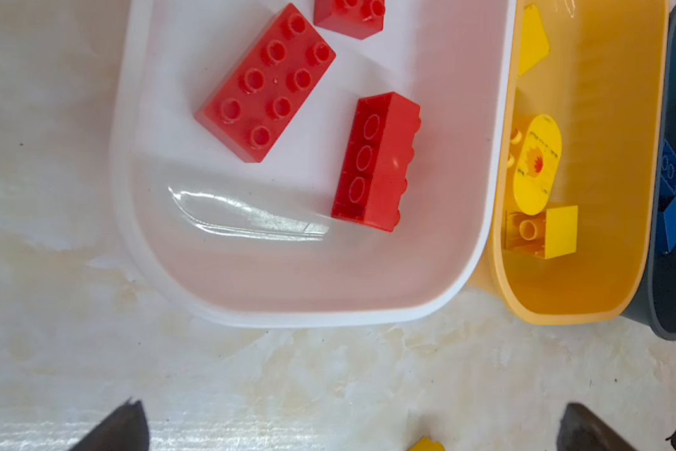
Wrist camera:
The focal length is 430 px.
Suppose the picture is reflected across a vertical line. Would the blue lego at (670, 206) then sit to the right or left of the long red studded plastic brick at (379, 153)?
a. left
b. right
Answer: a.
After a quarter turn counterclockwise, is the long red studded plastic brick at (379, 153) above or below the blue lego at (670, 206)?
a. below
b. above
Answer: a.
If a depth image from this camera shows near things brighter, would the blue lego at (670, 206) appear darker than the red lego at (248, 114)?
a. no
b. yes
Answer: b.
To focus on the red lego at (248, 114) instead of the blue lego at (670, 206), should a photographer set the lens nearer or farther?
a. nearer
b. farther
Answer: a.
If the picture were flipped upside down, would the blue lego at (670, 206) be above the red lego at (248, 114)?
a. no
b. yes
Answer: b.
